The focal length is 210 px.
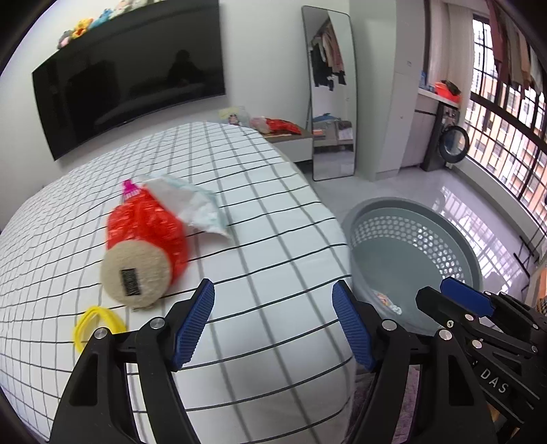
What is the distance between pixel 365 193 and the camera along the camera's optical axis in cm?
152.4

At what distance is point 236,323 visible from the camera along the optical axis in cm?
16.9

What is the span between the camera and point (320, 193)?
5.011 feet

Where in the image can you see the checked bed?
[256, 205]

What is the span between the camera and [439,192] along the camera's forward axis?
1.58 metres

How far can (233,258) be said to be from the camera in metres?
0.22

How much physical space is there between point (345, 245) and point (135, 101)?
145.7 cm

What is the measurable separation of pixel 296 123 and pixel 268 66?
53.2 centimetres

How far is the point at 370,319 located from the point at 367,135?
1.78m

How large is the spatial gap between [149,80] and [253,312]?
1.44 meters

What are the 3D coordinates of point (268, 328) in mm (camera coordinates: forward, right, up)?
(167, -5, -86)

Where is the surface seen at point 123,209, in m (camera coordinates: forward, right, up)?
(0.183, -0.162, 0.020)

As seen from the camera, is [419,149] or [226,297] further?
[419,149]

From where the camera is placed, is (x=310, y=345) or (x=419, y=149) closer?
(x=310, y=345)

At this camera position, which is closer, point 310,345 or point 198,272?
point 310,345

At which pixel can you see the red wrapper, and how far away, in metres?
(145, 222), 0.173 metres

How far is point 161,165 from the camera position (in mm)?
398

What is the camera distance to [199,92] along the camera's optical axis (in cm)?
108.7

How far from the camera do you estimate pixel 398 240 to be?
382 millimetres
